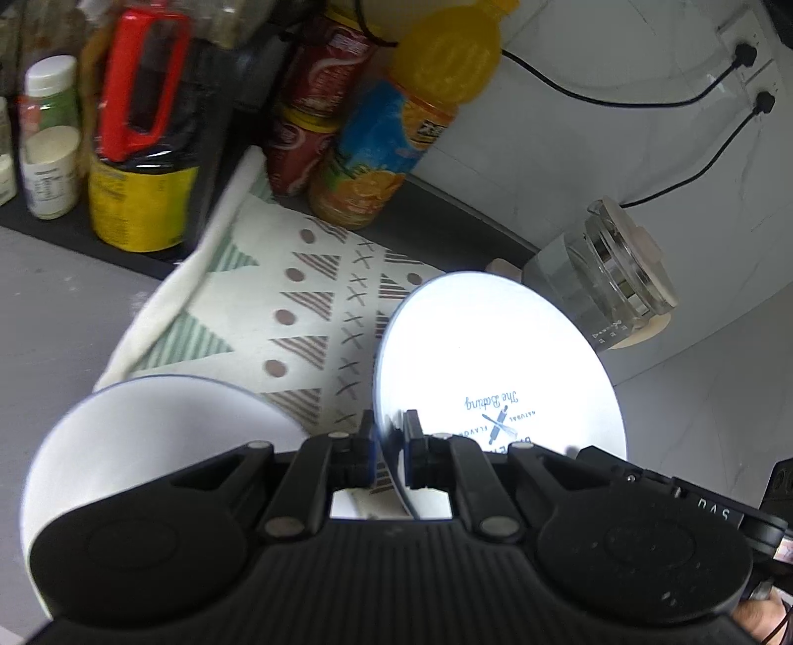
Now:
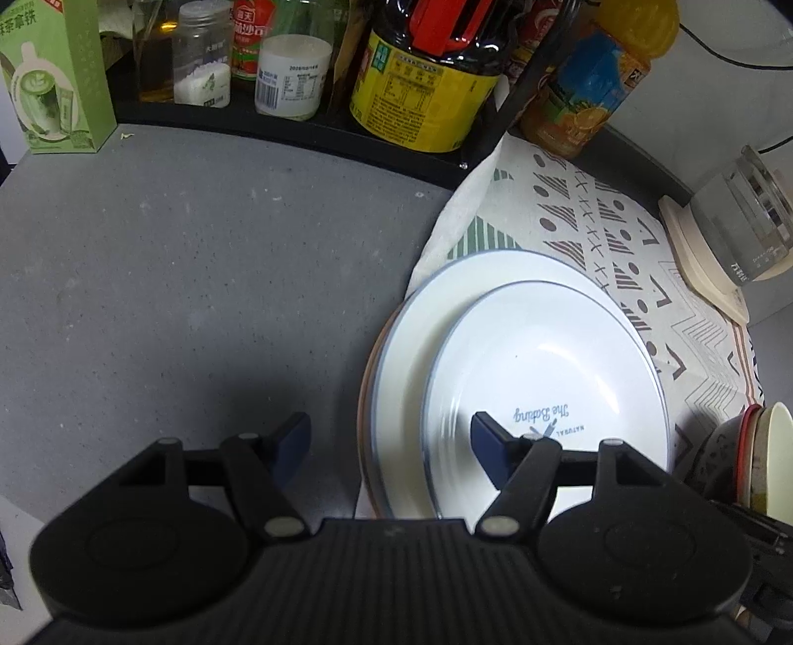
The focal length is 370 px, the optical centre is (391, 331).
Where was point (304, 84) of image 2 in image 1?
[50, 185]
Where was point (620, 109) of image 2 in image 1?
[442, 165]
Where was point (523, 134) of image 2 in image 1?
[307, 204]
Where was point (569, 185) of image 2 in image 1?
[342, 262]
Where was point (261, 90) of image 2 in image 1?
[26, 189]
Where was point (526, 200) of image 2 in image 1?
[266, 289]
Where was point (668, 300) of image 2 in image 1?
hidden
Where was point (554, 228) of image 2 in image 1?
[293, 321]
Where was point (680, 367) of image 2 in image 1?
hidden
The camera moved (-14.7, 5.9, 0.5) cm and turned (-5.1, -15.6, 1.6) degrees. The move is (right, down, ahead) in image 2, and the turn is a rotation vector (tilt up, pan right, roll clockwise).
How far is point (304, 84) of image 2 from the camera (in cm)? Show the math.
In image 1: (50, 185)
Lens distortion: too large to triangulate
Depth by eye ≈ 22.4 cm
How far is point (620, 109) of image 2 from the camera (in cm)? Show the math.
In image 1: (442, 165)
Lens distortion: too large to triangulate
Depth by eye ≈ 36.0 cm
